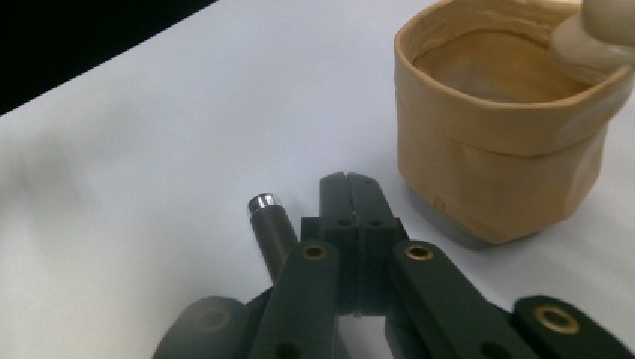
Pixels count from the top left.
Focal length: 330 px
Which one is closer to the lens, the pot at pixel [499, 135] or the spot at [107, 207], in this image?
The pot at pixel [499, 135], it seems.
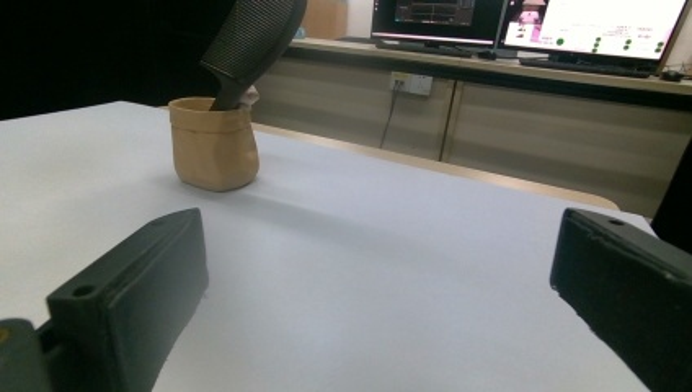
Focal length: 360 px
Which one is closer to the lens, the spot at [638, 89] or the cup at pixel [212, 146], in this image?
The cup at pixel [212, 146], it seems.
